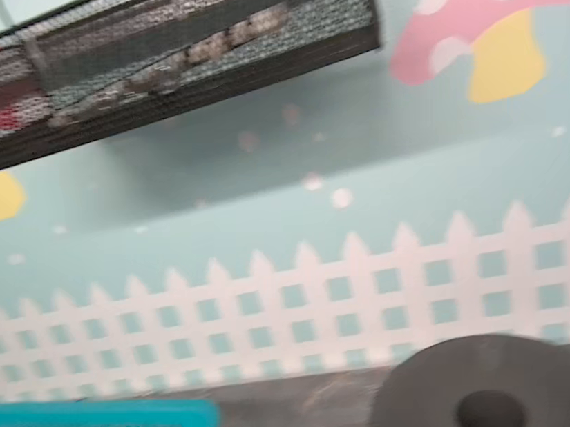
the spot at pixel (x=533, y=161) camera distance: 0.48 meters
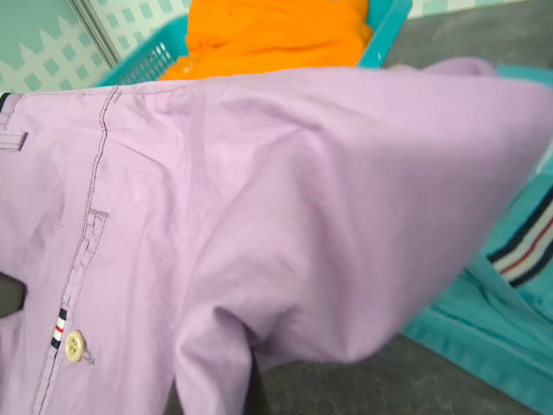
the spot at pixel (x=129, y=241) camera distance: 0.16 meters
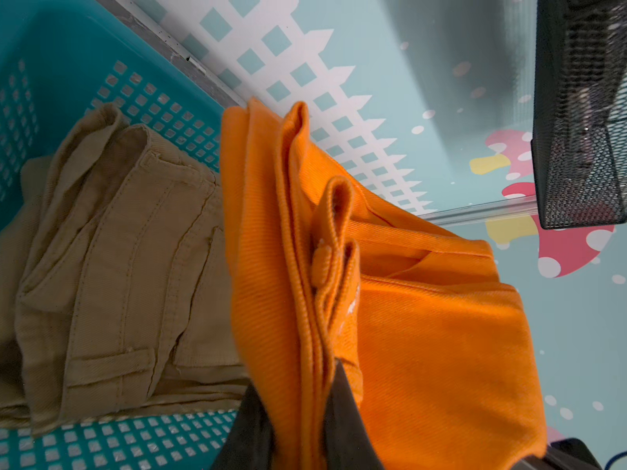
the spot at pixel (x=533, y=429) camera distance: 0.16 meters
